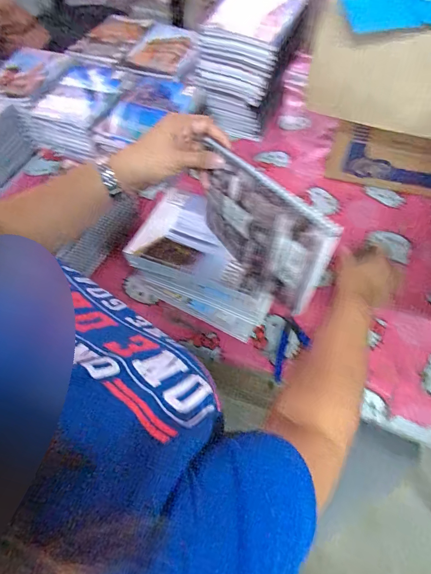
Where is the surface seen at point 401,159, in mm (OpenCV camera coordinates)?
(346, -237, 699)

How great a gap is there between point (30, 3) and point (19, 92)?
662mm

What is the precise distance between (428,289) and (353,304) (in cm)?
23.7

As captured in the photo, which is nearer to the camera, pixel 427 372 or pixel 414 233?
pixel 427 372

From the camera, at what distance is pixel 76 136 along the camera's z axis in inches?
31.50

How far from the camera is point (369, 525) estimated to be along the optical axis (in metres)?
1.07

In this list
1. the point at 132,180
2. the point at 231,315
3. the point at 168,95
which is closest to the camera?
the point at 132,180

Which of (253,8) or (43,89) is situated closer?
(43,89)

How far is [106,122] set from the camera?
0.77 meters

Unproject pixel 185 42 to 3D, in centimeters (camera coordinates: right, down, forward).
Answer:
(-7.1, -57.1, 87.9)

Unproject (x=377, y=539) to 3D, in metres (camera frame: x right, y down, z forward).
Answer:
(0.456, 0.711, 1.045)

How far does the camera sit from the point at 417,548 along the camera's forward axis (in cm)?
100.6

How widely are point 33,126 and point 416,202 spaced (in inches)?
32.63

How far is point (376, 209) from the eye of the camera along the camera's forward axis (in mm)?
744

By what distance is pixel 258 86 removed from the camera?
751 millimetres

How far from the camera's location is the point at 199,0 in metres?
1.44

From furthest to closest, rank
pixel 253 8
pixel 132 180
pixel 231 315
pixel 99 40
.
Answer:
pixel 253 8 > pixel 99 40 > pixel 231 315 > pixel 132 180

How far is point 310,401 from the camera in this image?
14.07 inches

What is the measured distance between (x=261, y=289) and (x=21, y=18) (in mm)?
1025

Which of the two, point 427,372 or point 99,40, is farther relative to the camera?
point 99,40

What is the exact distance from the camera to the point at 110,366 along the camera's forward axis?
0.25 metres

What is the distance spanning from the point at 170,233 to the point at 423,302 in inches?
17.12
